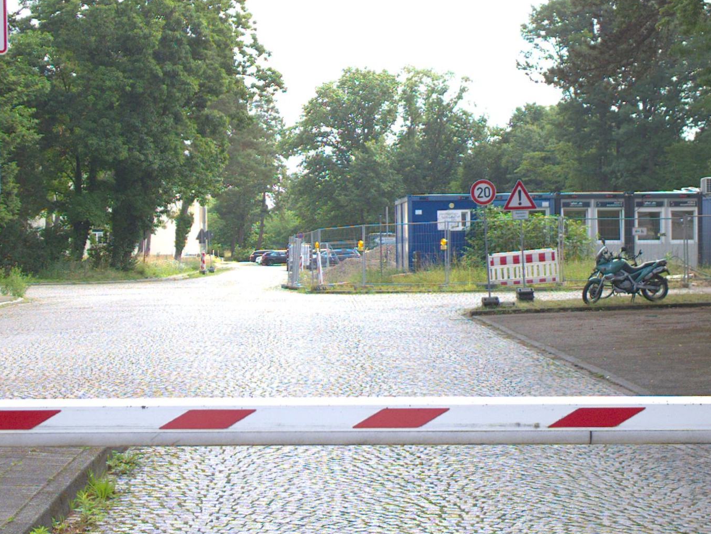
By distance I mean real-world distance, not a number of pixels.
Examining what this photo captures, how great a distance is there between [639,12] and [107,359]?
70.8 ft

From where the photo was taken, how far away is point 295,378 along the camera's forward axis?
20768 mm

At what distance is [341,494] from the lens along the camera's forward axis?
11.4m

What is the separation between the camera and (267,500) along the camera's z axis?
36.6 ft

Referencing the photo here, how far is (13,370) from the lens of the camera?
21.1 metres

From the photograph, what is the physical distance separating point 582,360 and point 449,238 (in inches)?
1330

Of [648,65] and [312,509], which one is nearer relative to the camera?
[312,509]

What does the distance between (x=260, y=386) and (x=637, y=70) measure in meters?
27.9

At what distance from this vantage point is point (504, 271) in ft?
172

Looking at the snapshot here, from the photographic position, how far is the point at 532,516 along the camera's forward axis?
1067 centimetres

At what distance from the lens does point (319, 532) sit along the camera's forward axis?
9897 mm

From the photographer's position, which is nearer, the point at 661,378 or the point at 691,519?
the point at 691,519

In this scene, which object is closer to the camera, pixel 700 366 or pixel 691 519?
pixel 691 519

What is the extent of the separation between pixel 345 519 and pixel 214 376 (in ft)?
34.8

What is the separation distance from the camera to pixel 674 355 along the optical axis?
25511 millimetres

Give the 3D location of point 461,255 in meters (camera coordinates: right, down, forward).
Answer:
(3.49, -0.37, 59.41)

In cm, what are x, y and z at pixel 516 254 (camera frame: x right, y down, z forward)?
(467, -36, 5213)

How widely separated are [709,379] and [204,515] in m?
12.2

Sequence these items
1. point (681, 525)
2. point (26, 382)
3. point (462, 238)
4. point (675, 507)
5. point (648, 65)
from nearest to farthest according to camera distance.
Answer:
point (681, 525) < point (675, 507) < point (26, 382) < point (648, 65) < point (462, 238)

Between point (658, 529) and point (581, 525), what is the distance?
503 millimetres

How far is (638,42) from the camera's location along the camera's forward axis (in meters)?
44.3

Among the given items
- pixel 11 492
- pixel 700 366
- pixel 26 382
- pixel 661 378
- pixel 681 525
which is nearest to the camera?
pixel 11 492

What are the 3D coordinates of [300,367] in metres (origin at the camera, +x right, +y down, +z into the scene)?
(-0.69, 1.26, 22.76)
